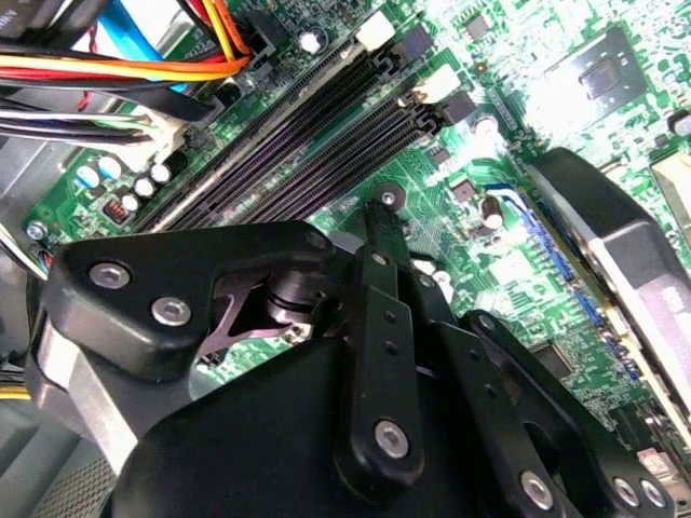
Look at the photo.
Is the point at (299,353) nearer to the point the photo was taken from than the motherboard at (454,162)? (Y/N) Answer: Y.
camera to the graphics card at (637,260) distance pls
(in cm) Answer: 8.0 cm or so.
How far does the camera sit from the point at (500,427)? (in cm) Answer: Depth: 7.5 cm.
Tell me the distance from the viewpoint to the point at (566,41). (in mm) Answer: Roughly 121 mm from the viewpoint.
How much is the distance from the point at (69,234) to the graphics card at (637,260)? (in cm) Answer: Just about 19.0 cm.
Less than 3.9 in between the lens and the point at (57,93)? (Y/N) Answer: N.
